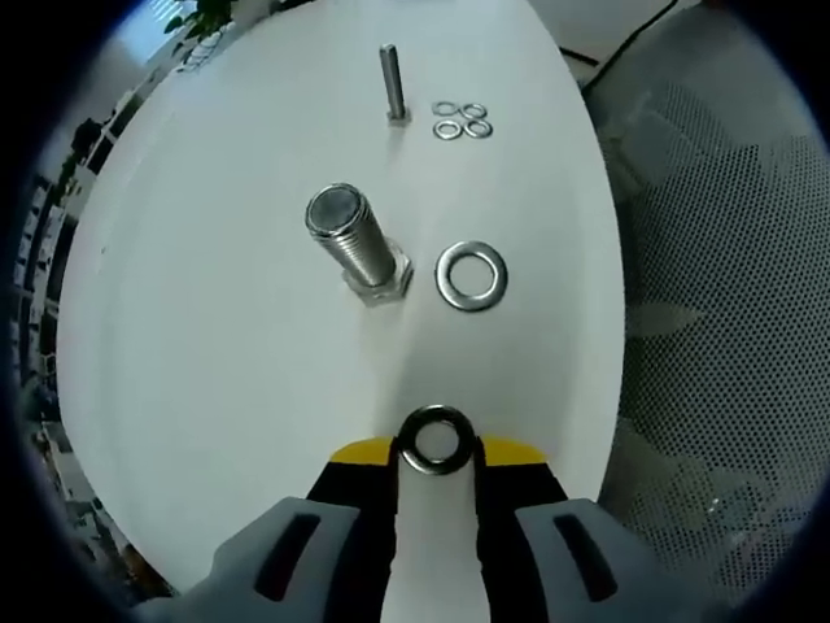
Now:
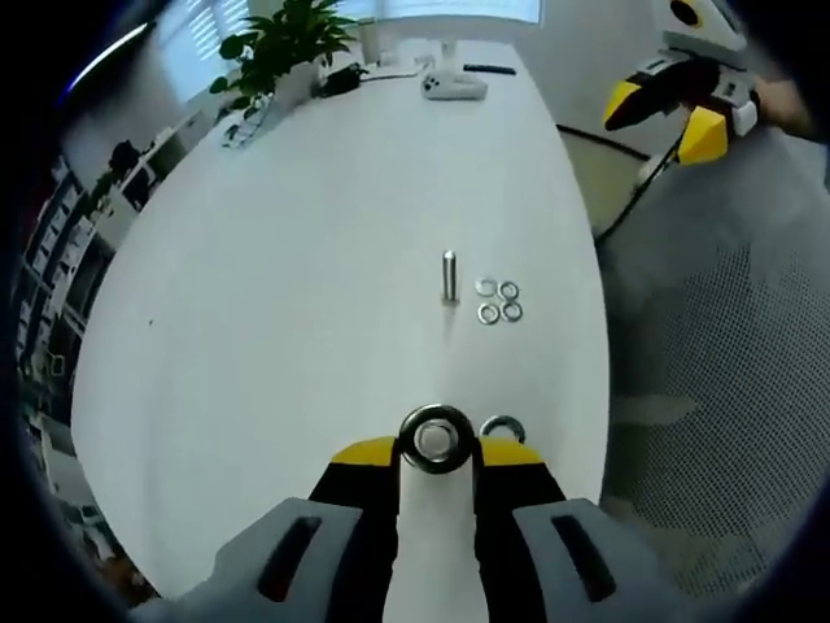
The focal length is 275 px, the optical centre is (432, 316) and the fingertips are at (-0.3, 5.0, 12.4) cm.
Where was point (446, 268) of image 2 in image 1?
[386, 65]
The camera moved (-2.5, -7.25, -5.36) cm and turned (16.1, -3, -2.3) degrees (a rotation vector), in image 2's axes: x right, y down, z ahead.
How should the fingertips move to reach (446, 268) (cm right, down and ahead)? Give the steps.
In image 1: (386, 65)
Lens distortion: too large to triangulate
Estimated depth ≈ 19.3 cm
Right of the camera = (x - centre x) * depth / focal length = (446 - 432) * 19.3 / 275 = 1.0 cm
Down from the camera = (y - centre y) * depth / focal length = (268 - 316) * 19.3 / 275 = -3.4 cm
Offset = (right, down, depth) - fingertips = (1.0, -3.4, 19.3) - (-0.3, 5.0, 12.4) = (1.3, -8.4, 6.9) cm
Between the fingers? no
